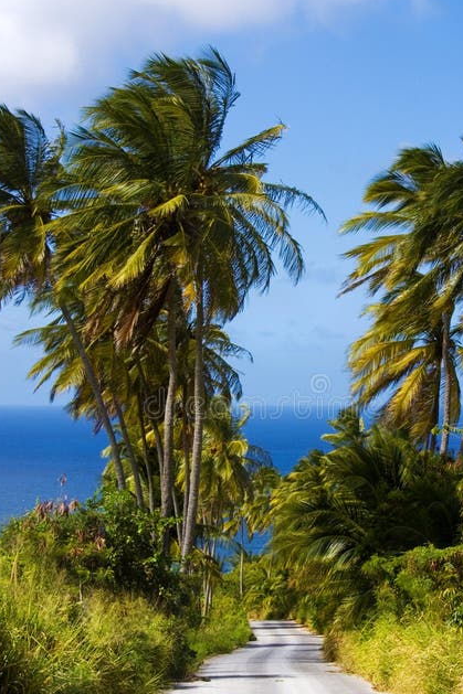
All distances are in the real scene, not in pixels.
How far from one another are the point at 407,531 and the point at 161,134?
35.9 feet

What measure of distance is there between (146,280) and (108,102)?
4.23 m

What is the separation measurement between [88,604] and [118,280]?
9350mm

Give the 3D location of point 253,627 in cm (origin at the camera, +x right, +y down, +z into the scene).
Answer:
(131, 1680, 5487)

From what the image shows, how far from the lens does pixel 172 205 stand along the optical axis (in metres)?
21.0

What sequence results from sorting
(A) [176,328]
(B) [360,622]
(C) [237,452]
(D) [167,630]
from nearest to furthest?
(D) [167,630], (B) [360,622], (A) [176,328], (C) [237,452]

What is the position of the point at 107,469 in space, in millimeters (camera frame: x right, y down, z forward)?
(-5537, 5494, 41615)

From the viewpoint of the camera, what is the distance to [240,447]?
45.2m

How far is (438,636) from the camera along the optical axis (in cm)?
1297

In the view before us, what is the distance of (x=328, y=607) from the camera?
23.6 m

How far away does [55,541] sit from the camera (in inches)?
607

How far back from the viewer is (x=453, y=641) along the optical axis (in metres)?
12.0

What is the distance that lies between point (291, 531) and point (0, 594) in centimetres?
1429

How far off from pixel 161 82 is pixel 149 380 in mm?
11208

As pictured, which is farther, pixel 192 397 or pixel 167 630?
pixel 192 397

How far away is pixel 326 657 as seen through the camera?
25.5 metres

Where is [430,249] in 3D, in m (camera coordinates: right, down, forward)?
(5.11, -2.50, 23.87)

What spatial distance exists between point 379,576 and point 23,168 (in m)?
14.0

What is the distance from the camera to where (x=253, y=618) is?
221 ft

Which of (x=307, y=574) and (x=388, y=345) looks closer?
(x=307, y=574)

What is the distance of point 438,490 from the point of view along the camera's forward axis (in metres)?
21.5

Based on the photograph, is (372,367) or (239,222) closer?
(239,222)

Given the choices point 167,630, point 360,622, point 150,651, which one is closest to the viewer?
point 150,651
